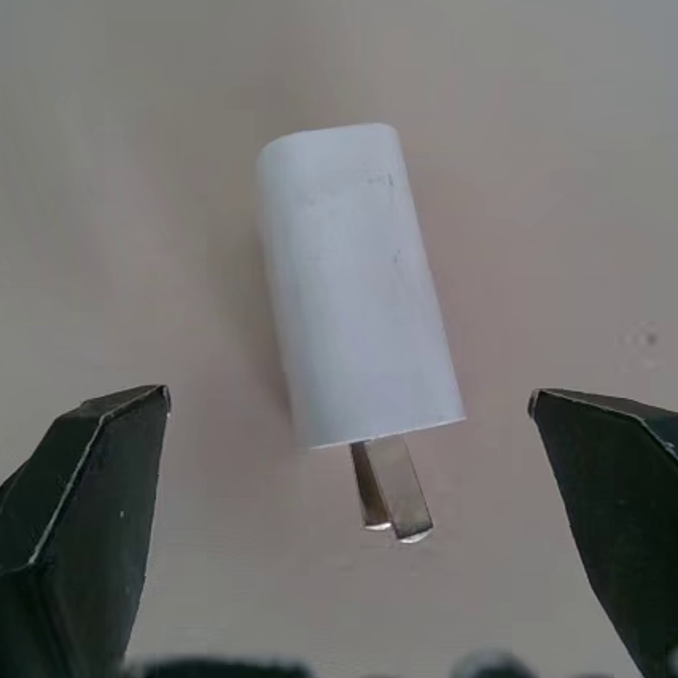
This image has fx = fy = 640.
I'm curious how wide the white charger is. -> Close to 1.2 inches.
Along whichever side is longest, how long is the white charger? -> It's about 3.0 inches long.
